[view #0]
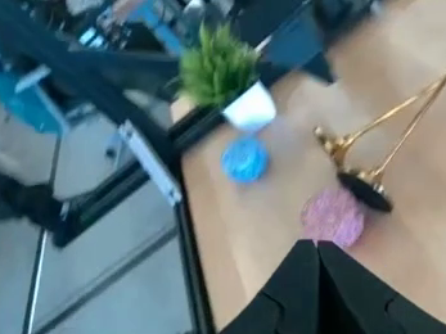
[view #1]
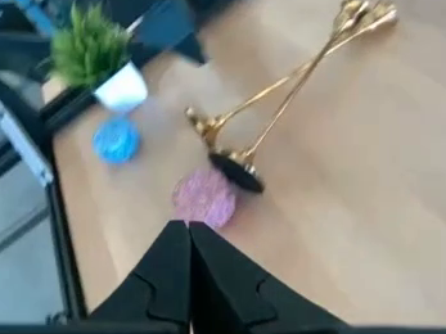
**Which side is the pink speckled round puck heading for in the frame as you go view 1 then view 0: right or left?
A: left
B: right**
B: right

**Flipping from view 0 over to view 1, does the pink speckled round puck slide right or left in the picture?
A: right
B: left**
B: left

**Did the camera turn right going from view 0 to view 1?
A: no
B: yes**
B: yes

